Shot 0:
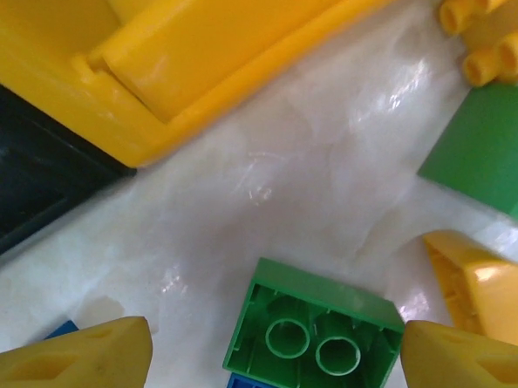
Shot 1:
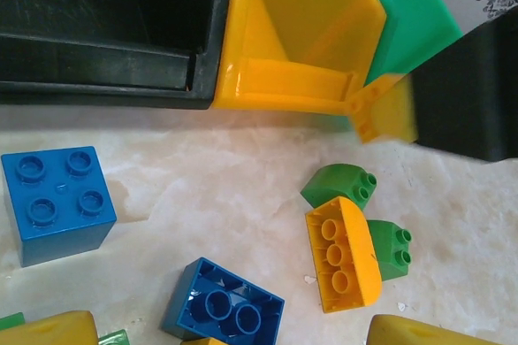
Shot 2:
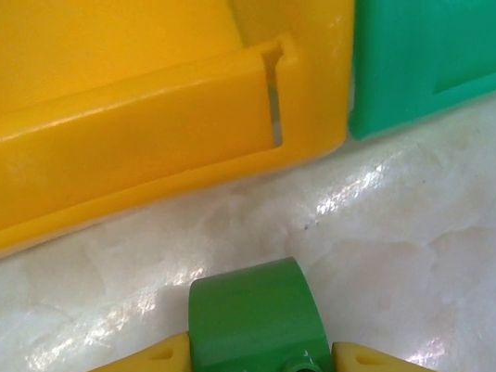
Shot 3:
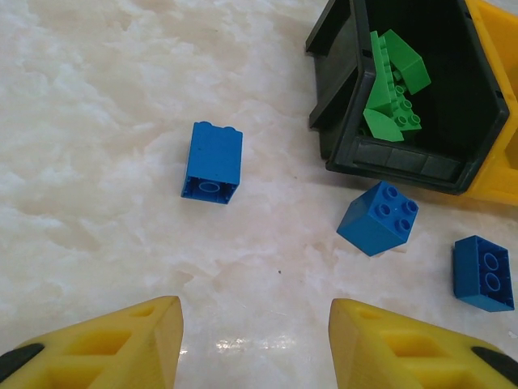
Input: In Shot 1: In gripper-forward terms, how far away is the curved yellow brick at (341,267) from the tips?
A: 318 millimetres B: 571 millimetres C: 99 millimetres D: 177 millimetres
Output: C
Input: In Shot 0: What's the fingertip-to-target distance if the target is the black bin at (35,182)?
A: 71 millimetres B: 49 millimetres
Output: A
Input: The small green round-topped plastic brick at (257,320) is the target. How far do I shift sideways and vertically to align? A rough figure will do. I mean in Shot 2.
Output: left by 3 millimetres, then up by 14 millimetres
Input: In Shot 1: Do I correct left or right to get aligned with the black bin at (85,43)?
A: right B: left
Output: B
